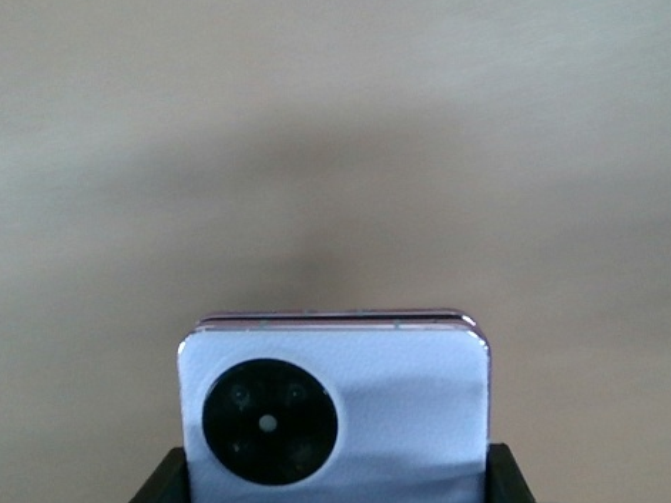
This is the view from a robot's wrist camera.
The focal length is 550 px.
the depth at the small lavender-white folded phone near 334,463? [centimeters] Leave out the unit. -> 13.0
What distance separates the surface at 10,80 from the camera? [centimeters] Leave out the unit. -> 29.3
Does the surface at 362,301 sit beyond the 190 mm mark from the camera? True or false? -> True
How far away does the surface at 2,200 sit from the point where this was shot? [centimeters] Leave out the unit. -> 31.1
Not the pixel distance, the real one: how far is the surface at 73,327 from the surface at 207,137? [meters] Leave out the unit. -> 0.138
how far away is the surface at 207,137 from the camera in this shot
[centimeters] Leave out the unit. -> 28.5
